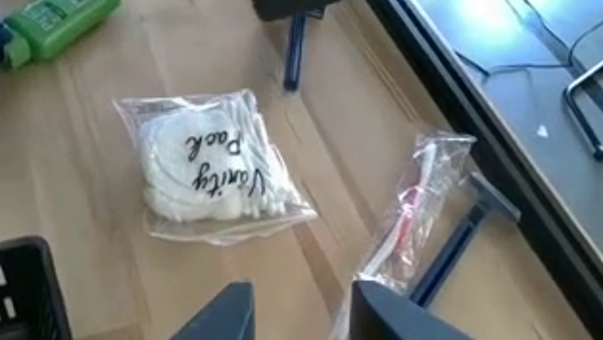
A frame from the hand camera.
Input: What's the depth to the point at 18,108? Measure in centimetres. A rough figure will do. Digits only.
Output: 37
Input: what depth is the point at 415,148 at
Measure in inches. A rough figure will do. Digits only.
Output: 16
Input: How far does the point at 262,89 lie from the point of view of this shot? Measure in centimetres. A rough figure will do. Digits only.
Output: 42
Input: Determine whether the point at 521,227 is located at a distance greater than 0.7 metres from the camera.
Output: no
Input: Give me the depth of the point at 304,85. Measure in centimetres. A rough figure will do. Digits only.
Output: 43
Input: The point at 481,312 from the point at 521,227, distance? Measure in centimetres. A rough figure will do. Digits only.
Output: 7
